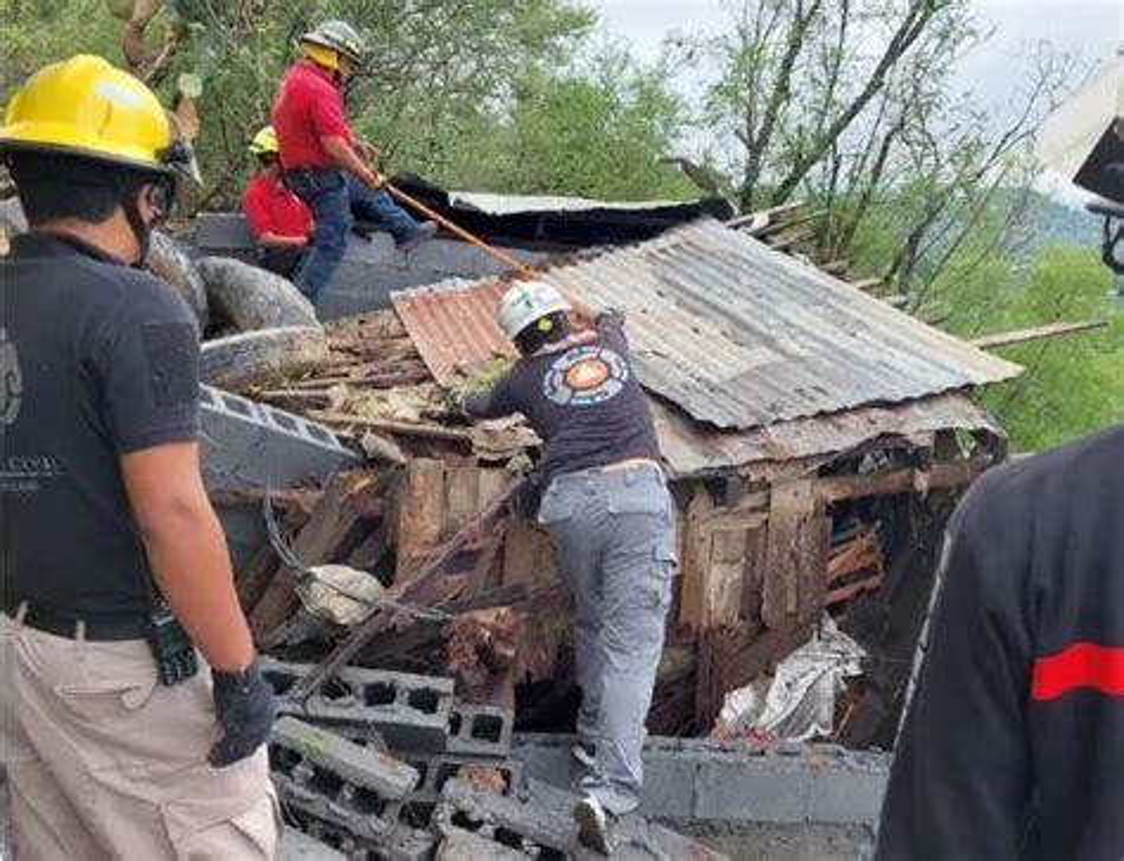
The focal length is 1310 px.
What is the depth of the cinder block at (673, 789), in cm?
658.6
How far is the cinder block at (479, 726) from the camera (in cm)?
610.5
